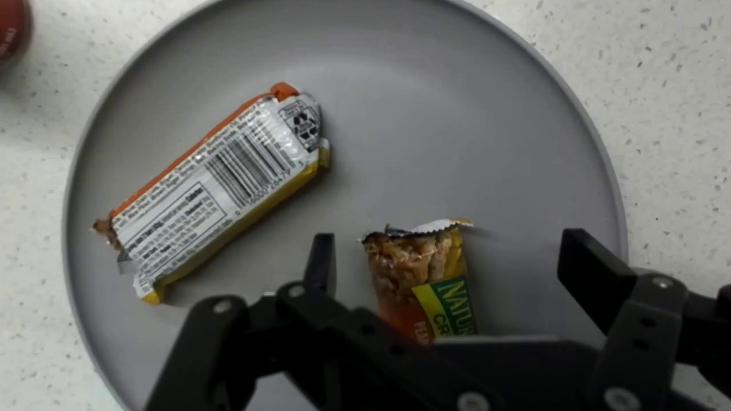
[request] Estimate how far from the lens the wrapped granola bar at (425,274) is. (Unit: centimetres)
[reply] 17.6 cm
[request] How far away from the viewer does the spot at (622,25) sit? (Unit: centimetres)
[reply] 18.5 cm
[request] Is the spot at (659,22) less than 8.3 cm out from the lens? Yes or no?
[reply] no
